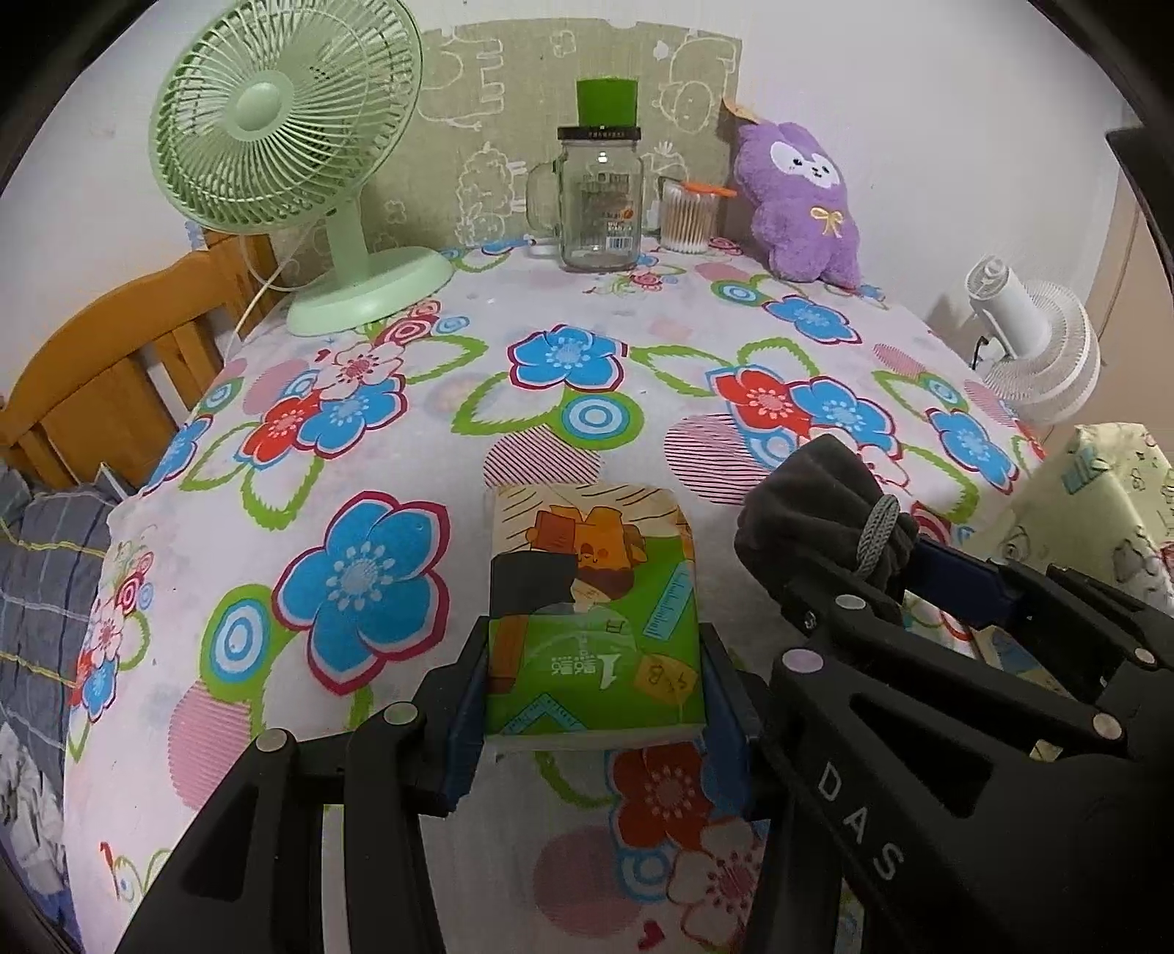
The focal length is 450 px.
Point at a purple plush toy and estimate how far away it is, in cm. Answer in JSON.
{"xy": [784, 170], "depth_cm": 33.5}
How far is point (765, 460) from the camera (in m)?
0.21
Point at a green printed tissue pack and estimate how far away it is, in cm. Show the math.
Position in the image: (593, 601)
Opposite edges: (490, 618), (697, 614)
Apparent span = sqrt((697 - 490)^2 + (618 - 614)^2) = 207 px
True span: about 5.1 cm
Depth = focal length * true span / apparent span = 450 * 5.1 / 207 = 11.1 cm
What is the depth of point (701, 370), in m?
0.26
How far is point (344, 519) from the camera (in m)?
0.19
